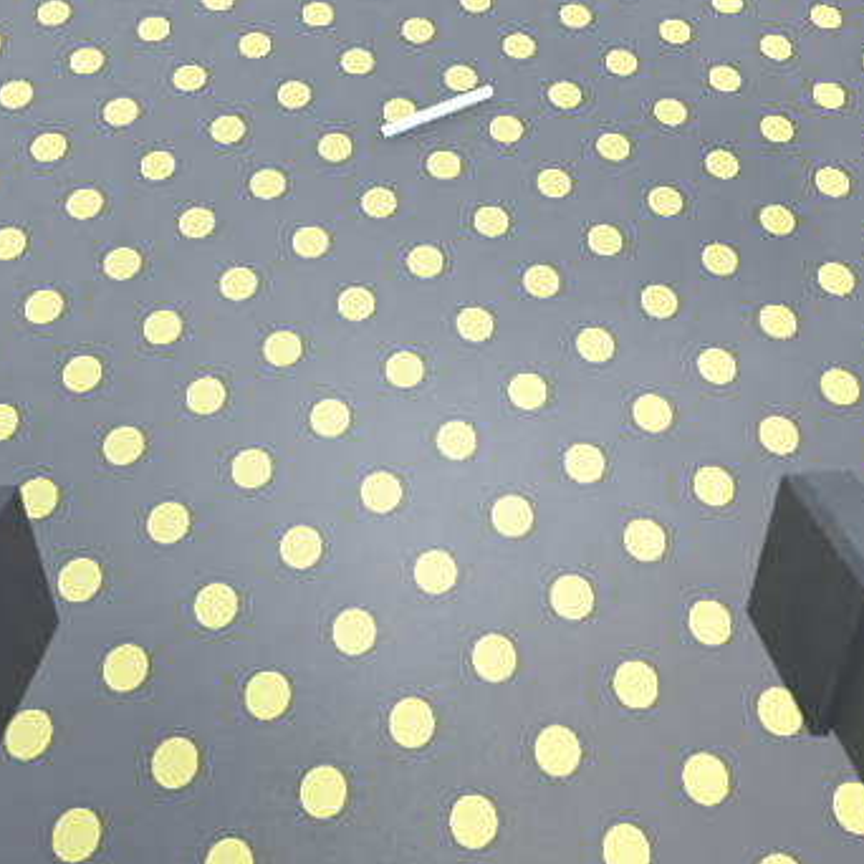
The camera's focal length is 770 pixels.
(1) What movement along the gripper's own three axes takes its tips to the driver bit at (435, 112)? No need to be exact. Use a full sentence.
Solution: To bring the fingertips to the driver bit at (435, 112), the gripper must move 1 cm right, 3 cm up and 13 cm forward.
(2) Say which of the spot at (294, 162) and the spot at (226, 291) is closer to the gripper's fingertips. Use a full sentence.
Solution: Checking the spot at (294, 162) against the spot at (226, 291), the one nearer my gripper is the spot at (226, 291).
